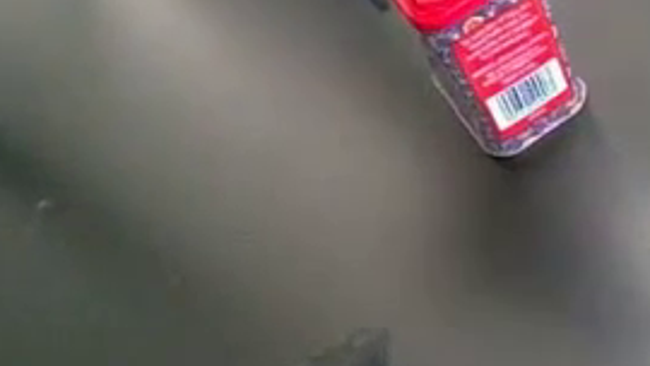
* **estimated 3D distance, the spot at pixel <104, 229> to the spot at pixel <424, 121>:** 16.5 cm
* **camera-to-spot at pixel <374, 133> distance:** 35.0 cm
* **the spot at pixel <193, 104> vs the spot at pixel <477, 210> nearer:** the spot at pixel <477, 210>
